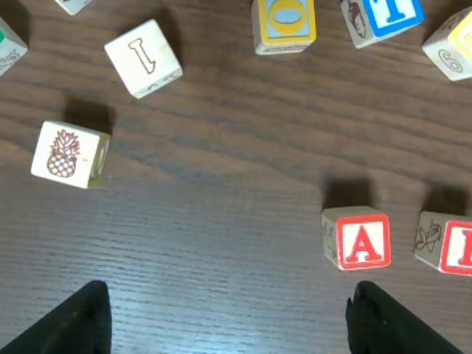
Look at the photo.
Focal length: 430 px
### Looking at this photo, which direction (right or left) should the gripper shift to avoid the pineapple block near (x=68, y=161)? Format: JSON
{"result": "right"}

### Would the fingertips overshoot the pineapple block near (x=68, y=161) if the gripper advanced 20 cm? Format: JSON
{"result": true}

